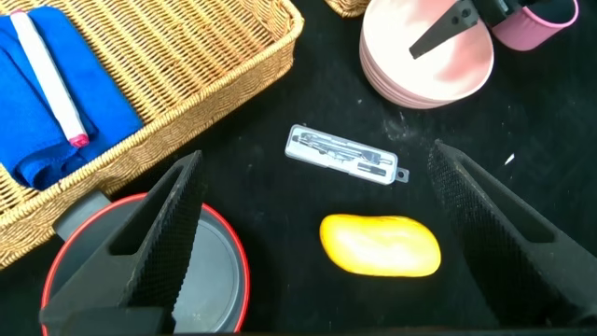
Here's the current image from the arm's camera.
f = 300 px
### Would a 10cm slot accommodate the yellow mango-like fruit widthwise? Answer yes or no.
yes

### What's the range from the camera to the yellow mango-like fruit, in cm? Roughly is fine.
28cm or so.

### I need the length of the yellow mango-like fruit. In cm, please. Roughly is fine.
It's 11cm long.

